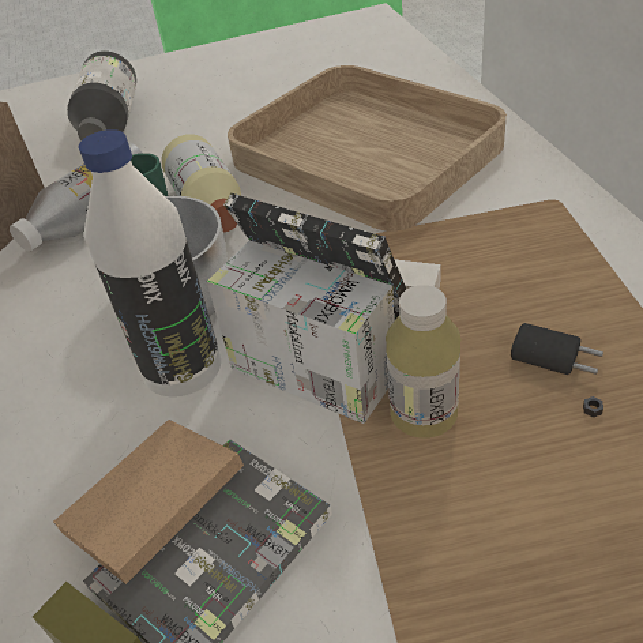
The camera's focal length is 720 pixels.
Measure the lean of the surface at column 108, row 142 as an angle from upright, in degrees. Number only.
90

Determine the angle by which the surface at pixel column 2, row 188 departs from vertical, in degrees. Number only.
0

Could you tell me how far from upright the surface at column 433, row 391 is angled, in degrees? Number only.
0

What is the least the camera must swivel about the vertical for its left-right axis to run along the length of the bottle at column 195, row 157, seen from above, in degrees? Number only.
66

